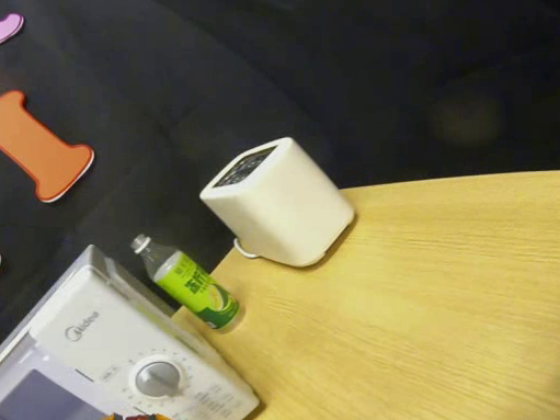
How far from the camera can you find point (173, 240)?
68.8cm

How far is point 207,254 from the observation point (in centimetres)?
72.2

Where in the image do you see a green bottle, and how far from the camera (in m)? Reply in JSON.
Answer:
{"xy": [197, 285], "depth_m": 0.458}

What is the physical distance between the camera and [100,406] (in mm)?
228

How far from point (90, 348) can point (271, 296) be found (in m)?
0.30

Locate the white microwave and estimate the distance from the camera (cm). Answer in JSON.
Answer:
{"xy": [138, 351], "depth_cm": 23.6}

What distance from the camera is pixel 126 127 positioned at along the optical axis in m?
0.66

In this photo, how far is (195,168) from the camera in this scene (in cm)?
72.4

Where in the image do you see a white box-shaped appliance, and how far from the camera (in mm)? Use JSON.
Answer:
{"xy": [281, 200], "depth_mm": 420}

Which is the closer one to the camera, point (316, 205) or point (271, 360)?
point (271, 360)

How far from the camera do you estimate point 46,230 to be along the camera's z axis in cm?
55.9

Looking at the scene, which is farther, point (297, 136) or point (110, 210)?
point (297, 136)

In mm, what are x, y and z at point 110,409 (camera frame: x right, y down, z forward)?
(-133, 199, 231)

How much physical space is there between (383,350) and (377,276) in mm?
105

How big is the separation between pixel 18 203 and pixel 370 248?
62.4cm

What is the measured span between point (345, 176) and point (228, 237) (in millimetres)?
375

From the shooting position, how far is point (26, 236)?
53.8 cm

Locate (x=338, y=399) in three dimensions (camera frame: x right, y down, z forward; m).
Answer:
(0.068, 0.178, 0.268)

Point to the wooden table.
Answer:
(436,341)

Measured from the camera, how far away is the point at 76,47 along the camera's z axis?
0.62m

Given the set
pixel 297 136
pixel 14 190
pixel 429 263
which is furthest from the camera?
pixel 297 136
